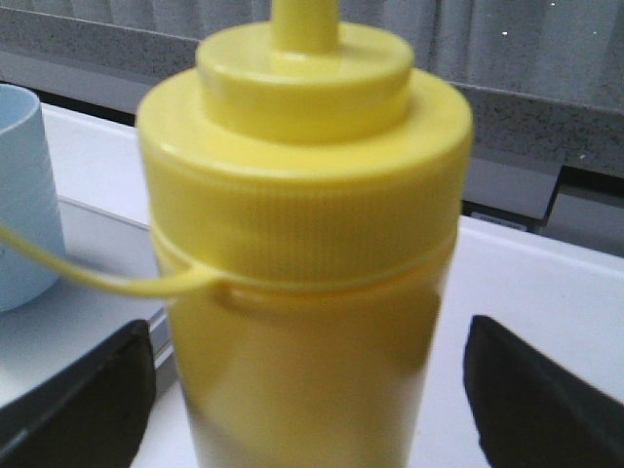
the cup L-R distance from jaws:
Left by 11.7cm
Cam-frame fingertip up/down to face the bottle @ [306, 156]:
Up
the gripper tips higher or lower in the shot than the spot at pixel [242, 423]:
Higher
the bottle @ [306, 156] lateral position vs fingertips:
Left by 0.3cm
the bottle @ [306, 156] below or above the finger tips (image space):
Above
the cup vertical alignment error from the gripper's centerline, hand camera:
Up by 0.9cm
